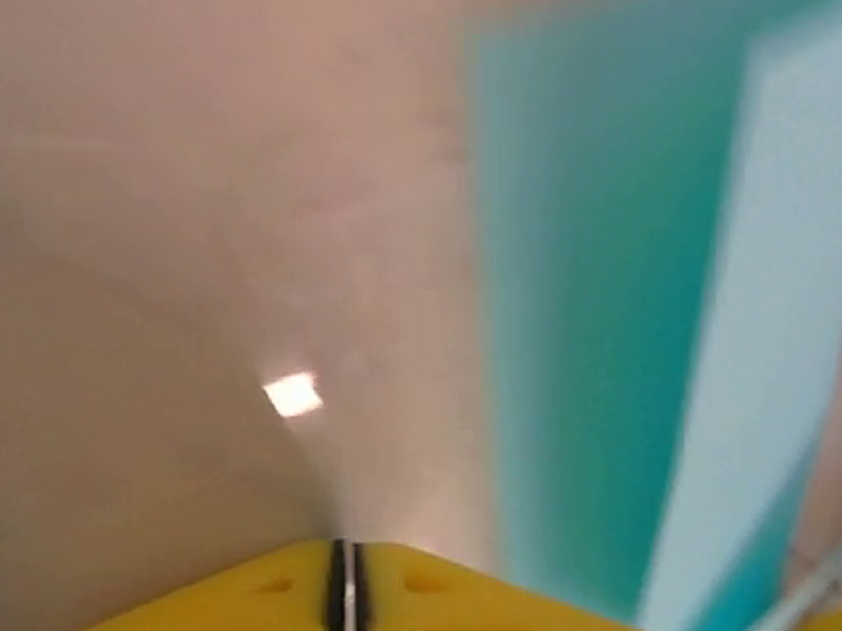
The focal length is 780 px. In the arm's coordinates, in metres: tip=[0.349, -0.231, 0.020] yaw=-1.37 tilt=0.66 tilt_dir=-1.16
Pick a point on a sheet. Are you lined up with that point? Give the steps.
Sheet: pixel (610, 346)
Going straight down, the gripper lands at: (335, 570)
Error right in the image ~ 0.051 m
Error up in the image ~ 0.016 m
Image right, in the arm's axes = (cos(yaw), sin(yaw)) = (cos(-1.37), sin(-1.37)) = (0.199, -0.980)
Image up, in the arm's axes = (-sin(yaw), cos(yaw)) = (0.980, 0.199)
Move = error right * image right + error up * image up = 0.051 * (0.199, -0.980) + 0.016 * (0.980, 0.199) = (0.026, -0.047) m
Goal = tip + move = (0.349, -0.231) + (0.026, -0.047) = (0.375, -0.278) m
Length of the move = sqrt(0.026**2 + (-0.047)**2) = 0.054 m
Lined up (within 0.02 m)? 0.054 >= 0.02, so no
